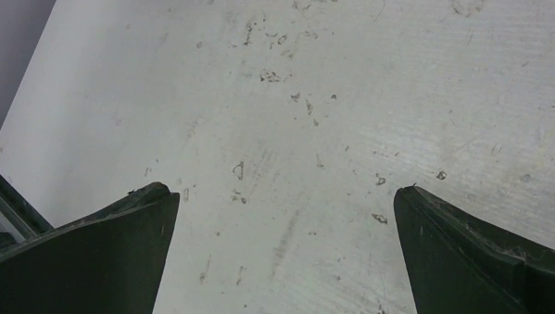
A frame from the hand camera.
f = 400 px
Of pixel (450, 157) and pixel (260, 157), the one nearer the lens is pixel (450, 157).
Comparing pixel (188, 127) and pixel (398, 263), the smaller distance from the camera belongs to pixel (398, 263).
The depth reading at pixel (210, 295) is 30.8 cm.
